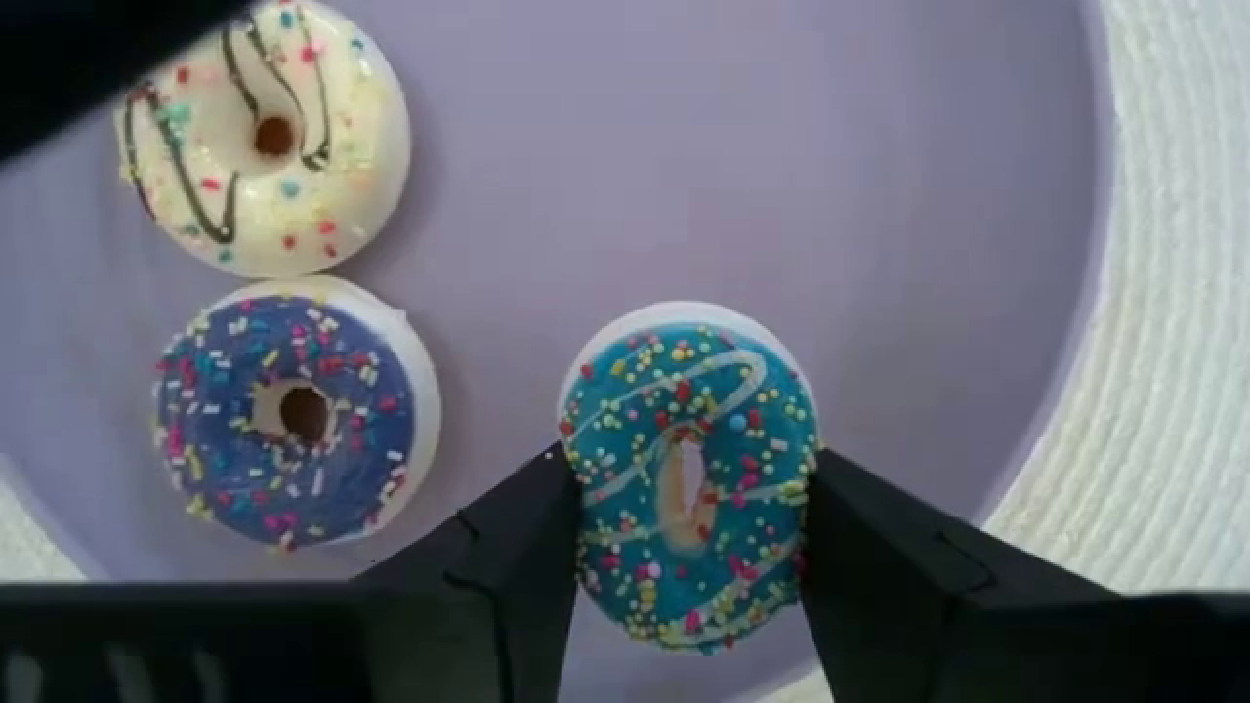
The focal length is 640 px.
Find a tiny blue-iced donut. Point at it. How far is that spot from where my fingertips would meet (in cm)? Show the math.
Where the fingertips would meet: pixel (688, 470), depth ≈ 11.0 cm
Tiny blue-iced donut: pixel (688, 391), depth ≈ 8.9 cm
Forward = object depth - fingertip depth = 8.9 - 11.0 = -2.1 cm
Right of the fingertips ≈ -0.2 cm
Down from the fingertips ≈ -1.5 cm
Straight-line distance = √(forward² + right² + down²) = √((-2.1)² + (-0.2)² + (-1.5)²) = 2.6 cm
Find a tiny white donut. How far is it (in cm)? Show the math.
Location: (262, 127)
Edges: (161, 226), (390, 69)
Apparent size = √((390 - 161)² + (226 - 69)²) = 278 px
Actual size ≈ 4.6 cm
Depth = focal length · actual size / apparent size = 640 · 4.6 / 278 = 10.6 cm
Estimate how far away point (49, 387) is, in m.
0.108
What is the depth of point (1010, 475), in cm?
11.9
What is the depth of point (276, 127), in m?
0.106
